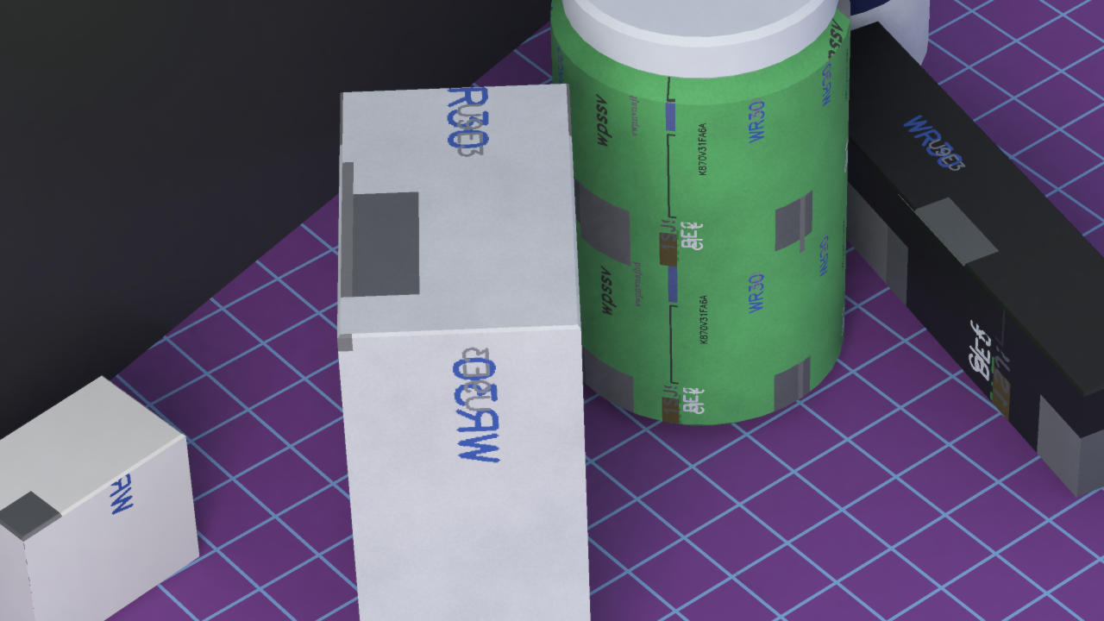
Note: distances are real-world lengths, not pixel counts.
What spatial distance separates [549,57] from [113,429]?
26.8cm

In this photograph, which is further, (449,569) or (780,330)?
(780,330)

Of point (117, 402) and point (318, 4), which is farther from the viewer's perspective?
point (318, 4)

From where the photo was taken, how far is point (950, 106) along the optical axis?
4.559 ft

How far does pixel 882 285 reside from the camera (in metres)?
1.391

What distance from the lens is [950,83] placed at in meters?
1.465

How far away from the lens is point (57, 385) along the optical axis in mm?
1346

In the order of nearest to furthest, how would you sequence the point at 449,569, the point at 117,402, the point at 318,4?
the point at 449,569 < the point at 117,402 < the point at 318,4

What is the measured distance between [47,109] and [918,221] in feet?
0.878

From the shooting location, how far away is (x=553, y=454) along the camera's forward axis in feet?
3.862

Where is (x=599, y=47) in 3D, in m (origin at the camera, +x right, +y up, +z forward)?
(0.014, 0.075, 1.261)

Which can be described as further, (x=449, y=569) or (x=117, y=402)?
(x=117, y=402)

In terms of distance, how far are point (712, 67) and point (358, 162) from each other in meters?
0.114

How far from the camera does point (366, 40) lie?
141.0 cm

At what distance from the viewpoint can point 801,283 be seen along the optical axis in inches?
51.71

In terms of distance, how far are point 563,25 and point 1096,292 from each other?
0.594 feet

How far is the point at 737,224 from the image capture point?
4.217ft

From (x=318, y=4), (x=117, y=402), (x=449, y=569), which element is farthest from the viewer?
(x=318, y=4)

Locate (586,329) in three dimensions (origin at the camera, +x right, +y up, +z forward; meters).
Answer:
(0.010, -0.006, 1.336)

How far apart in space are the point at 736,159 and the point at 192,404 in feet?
0.652

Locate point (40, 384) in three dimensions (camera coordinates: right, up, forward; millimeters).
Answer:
(-154, -22, 1338)

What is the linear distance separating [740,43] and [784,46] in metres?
0.015

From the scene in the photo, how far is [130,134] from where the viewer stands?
4.346 ft
